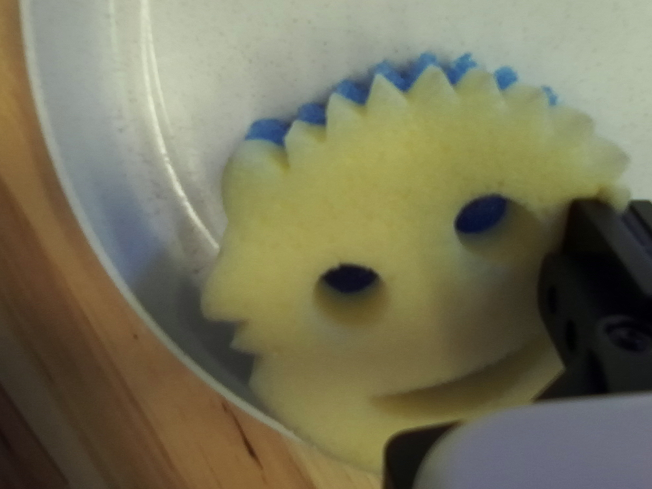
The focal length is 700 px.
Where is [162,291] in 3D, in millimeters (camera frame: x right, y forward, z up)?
(-44, 187, -13)

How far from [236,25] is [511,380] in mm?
111

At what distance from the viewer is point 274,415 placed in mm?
179

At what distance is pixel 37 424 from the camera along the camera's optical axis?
0.724ft

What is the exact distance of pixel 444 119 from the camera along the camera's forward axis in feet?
0.475

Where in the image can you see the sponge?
[398,178]

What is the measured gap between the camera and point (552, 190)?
0.491ft

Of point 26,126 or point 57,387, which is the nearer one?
point 26,126

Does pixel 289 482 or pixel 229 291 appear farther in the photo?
pixel 289 482

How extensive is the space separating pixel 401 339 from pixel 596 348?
64 millimetres

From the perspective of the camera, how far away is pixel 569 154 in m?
0.146

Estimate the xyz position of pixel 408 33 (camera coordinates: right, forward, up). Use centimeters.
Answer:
(2.1, 17.7, 5.4)

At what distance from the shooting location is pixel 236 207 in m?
0.156

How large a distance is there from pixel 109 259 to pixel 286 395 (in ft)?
0.182

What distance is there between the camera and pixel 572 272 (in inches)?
5.42

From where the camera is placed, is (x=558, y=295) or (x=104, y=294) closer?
(x=558, y=295)

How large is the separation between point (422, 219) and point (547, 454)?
0.087 m

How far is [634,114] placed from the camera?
0.188 metres
